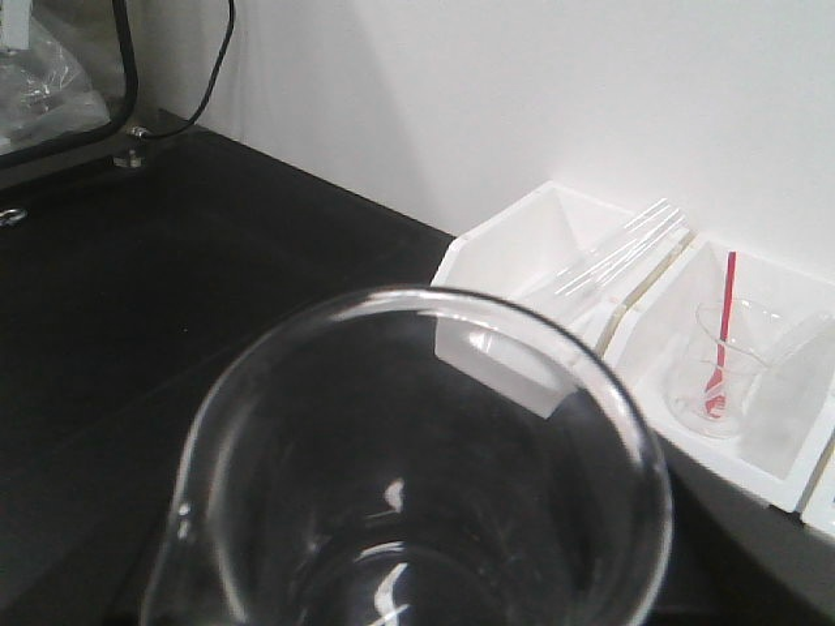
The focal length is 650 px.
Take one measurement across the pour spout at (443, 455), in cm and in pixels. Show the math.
True size ≈ 7.1 cm
Opposite edges: (182, 455), (662, 455)
Apparent size = 662 − 182 = 480 px
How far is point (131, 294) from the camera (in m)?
0.687
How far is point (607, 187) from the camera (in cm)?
68.7
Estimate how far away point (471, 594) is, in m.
0.110
